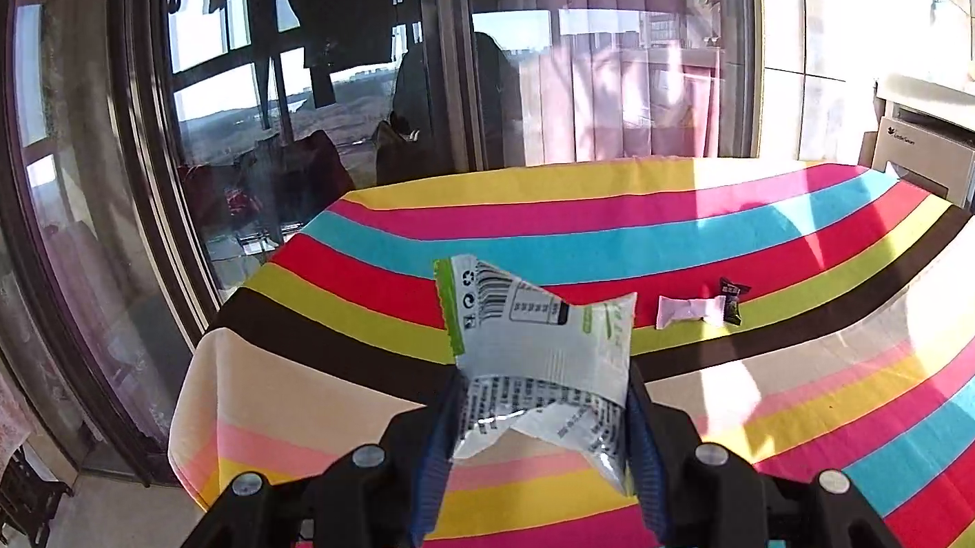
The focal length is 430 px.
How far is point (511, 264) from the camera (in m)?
0.504
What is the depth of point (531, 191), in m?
0.525
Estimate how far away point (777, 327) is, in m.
0.465
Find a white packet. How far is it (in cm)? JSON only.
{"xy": [541, 363], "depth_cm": 10.5}
